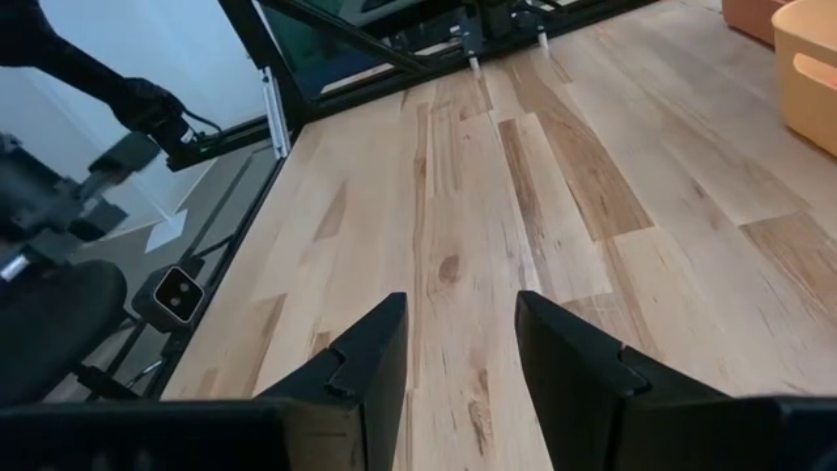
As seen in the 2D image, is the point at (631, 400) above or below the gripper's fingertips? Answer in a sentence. The point at (631, 400) appears below the gripper's fingertips in the 2D image.
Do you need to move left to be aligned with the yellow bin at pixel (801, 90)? No.
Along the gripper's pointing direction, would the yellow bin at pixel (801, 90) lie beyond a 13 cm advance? Yes.
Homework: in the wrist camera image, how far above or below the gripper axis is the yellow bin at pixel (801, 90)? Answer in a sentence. In the wrist view, the vertical jog that puts the tool tip in line with the yellow bin at pixel (801, 90) is 4.7 cm up.
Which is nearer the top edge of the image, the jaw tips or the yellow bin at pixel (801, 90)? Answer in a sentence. The yellow bin at pixel (801, 90) is closer to the top edge than the jaw tips.
